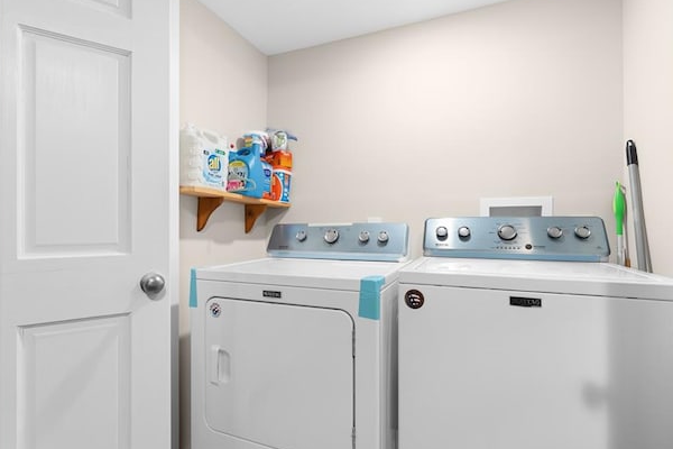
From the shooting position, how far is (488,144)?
1.80 metres

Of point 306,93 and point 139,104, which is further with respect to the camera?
point 306,93

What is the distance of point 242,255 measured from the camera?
2.08 meters

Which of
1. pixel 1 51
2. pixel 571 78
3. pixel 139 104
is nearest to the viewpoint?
pixel 1 51

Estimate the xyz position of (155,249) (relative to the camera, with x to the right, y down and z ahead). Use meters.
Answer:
(-0.63, 0.09, 1.17)

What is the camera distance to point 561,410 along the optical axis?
964 mm

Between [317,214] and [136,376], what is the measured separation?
1292 millimetres

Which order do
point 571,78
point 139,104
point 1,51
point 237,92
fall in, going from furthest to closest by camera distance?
point 237,92, point 571,78, point 139,104, point 1,51

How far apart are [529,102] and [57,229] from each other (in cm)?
204

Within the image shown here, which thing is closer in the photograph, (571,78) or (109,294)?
(109,294)

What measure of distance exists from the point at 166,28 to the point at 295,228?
3.73ft

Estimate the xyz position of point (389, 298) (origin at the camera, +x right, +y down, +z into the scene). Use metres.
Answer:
(0.19, 0.27, 1.24)

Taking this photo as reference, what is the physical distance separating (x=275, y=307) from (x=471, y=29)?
1.74m

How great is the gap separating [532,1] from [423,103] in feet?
2.26

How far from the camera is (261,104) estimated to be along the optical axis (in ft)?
7.44

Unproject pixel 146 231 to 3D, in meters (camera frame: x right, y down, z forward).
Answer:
(-0.65, 0.02, 1.15)

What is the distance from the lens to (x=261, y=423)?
4.22 feet

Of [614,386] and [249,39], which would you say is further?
[249,39]

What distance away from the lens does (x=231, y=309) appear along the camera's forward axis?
4.39 ft

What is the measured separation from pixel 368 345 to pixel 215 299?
65 cm

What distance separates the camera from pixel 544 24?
1.70m

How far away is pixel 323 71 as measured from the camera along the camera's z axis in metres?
2.17

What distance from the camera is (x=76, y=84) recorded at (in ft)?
3.41
